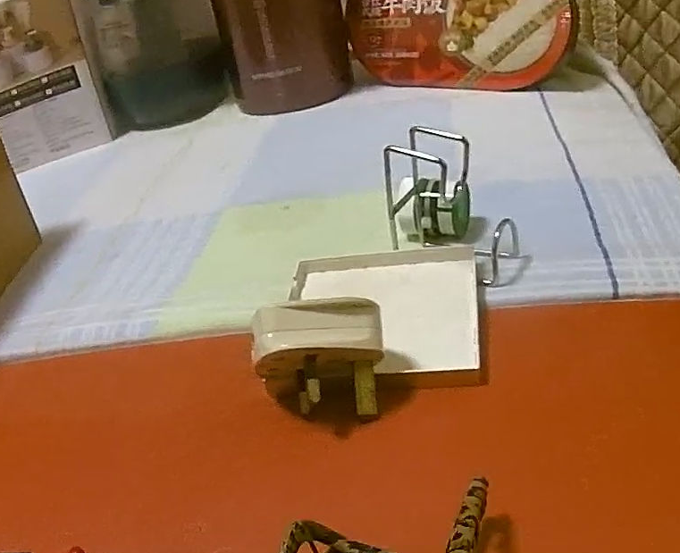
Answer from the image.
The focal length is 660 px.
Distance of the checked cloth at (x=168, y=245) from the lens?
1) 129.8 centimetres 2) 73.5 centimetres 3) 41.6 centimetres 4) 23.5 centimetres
3)
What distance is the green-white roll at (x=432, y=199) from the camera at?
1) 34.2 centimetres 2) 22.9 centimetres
1)
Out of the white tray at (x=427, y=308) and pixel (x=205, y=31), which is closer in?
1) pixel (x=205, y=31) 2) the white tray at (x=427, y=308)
2)
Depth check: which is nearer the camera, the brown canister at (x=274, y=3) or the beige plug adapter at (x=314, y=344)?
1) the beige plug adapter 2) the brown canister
1)
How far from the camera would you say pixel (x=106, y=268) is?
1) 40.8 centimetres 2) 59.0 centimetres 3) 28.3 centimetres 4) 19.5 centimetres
1)
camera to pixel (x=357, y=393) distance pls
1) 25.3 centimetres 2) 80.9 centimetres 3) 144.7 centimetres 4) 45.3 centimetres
1)
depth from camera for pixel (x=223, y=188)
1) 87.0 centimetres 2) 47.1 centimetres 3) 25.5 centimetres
2)
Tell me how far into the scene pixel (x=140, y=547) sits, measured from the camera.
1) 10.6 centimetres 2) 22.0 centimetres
2)
